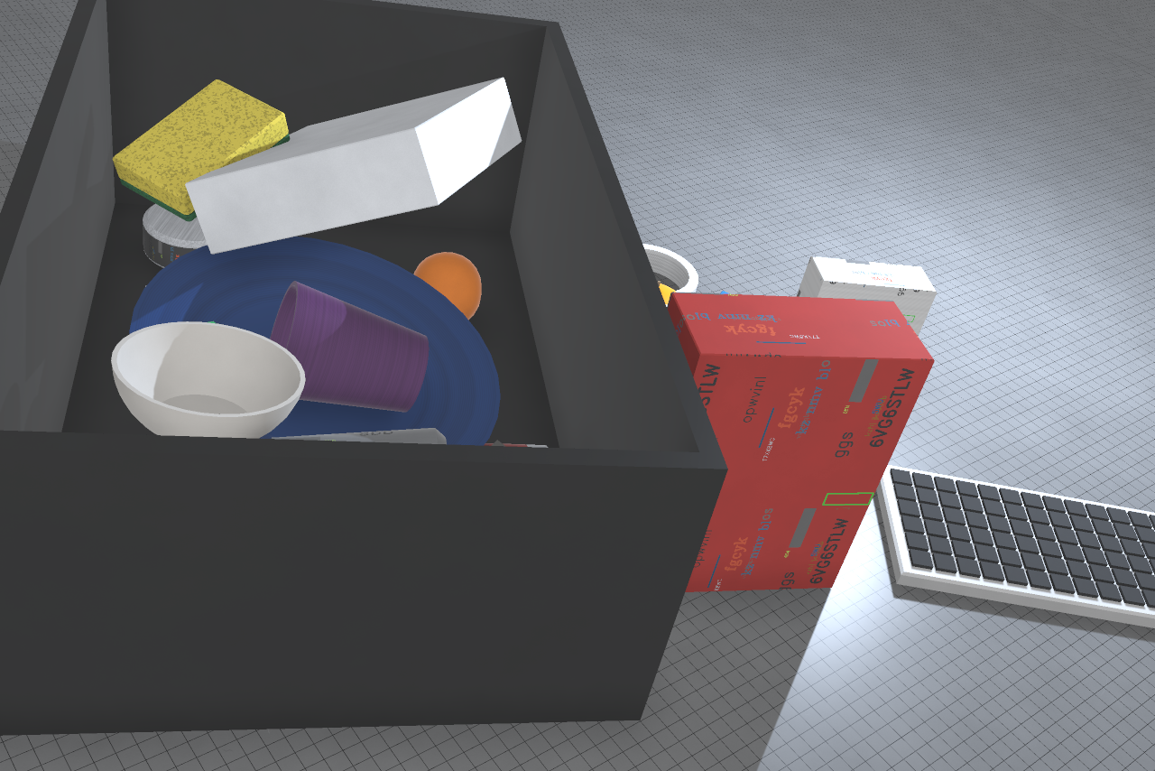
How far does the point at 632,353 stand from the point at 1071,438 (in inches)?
21.54

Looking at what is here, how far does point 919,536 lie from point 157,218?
0.697 m

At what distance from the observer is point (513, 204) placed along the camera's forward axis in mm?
1225

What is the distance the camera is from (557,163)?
104.9 centimetres

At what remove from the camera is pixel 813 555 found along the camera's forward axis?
35.54 inches

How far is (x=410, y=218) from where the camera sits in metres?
1.216

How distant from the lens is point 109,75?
1077mm

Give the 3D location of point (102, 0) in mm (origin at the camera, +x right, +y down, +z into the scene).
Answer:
(-389, -315, 1014)

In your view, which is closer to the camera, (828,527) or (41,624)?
(41,624)

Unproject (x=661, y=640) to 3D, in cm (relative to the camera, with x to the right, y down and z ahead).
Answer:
(5.1, 15.5, 75.4)

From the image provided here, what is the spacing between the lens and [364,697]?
2.431 feet

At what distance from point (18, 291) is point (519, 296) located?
1.674ft

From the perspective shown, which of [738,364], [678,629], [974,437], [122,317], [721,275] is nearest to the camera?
[738,364]

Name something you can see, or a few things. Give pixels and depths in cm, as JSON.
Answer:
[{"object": "box", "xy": [357, 168], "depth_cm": 85.5}, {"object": "sponge", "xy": [198, 144], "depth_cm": 94.1}]

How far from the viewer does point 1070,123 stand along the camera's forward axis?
5.837ft

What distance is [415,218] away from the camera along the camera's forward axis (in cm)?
121.7

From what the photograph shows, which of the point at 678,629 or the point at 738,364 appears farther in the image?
the point at 678,629

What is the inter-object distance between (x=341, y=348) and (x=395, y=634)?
21.2 centimetres
